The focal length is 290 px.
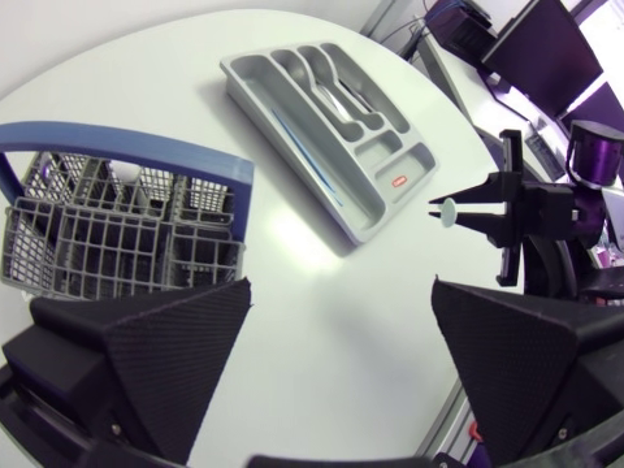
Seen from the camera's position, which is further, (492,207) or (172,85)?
(492,207)

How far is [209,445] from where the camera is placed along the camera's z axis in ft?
0.82

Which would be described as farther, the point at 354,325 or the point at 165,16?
the point at 165,16

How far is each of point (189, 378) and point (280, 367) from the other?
0.28m

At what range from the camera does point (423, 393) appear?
1.204ft

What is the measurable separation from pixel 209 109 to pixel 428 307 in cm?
46.4

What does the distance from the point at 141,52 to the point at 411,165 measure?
1.878ft

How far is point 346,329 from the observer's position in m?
0.37

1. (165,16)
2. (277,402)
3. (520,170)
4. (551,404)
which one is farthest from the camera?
(165,16)

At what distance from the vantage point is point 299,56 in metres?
0.46

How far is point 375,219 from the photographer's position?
0.43 meters

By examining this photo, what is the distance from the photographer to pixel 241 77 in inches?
17.56

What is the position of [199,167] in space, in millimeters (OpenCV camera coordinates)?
(-59, -34, 143)

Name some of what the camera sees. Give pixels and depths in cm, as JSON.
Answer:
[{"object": "basket", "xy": [107, 247], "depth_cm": 18.3}]

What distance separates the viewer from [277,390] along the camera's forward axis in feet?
1.00

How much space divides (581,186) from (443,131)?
51.0cm

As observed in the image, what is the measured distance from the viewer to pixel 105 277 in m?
0.18

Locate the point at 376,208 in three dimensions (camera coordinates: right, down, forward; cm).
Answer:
(9.8, -3.8, 43.9)
